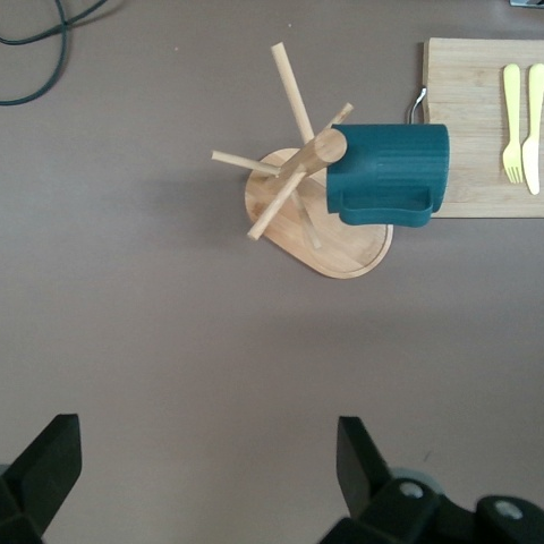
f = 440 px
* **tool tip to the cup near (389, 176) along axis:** 20 cm.
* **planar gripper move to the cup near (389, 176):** Right by 13 cm / up by 13 cm.
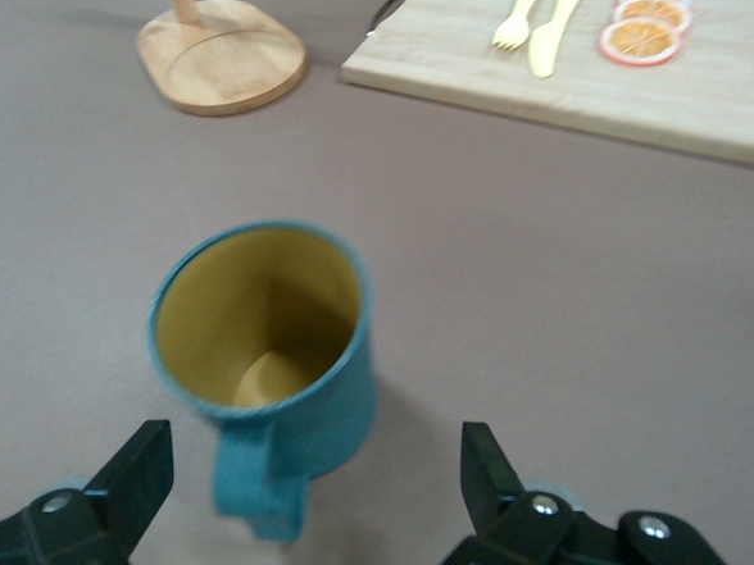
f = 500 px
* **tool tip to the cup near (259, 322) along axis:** 8 cm.
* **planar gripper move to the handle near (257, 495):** Left by 2 cm / down by 1 cm.
